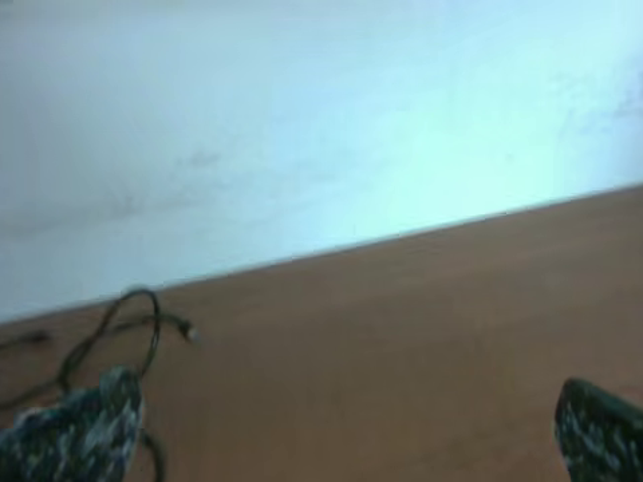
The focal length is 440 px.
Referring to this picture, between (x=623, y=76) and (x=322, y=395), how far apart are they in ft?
2.168

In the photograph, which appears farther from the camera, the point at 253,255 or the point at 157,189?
the point at 253,255

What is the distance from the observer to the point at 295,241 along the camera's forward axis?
66.9cm

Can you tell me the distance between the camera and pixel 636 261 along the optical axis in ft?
1.715

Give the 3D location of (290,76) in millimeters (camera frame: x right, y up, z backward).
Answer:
(-40, 214, -572)

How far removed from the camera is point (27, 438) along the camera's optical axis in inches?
2.64

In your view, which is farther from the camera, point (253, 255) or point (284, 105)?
point (253, 255)

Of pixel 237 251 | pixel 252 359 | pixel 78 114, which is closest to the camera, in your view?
pixel 252 359

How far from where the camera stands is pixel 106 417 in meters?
0.085

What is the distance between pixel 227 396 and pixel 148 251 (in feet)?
0.950

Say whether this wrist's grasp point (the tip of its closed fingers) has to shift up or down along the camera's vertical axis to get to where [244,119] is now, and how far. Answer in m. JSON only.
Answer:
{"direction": "up", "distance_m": 0.194}

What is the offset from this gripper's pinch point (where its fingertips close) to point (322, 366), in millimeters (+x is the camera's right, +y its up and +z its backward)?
(-5, -97, -360)

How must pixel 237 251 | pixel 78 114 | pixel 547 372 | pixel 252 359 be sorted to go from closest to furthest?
pixel 547 372 → pixel 252 359 → pixel 78 114 → pixel 237 251

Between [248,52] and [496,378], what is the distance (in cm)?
47.3

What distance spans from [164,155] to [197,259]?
156 millimetres

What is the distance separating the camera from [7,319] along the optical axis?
649mm

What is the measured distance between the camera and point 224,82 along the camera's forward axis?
564 millimetres

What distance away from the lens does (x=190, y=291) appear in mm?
640

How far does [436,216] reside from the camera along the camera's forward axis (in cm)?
69.0

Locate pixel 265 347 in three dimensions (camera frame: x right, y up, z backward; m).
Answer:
(-0.062, -0.121, -0.499)

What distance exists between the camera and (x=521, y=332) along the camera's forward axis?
1.460 feet

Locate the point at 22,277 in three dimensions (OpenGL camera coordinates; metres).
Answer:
(-0.411, -0.051, -0.629)

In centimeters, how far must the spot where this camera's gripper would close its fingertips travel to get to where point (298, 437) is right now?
31.7

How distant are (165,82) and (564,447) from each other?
57.9 cm

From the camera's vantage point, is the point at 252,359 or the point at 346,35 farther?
the point at 346,35

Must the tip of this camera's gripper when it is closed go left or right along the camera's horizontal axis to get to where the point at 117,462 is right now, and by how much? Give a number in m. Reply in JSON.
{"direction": "left", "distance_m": 0.047}

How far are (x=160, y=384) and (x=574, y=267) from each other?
0.513 meters
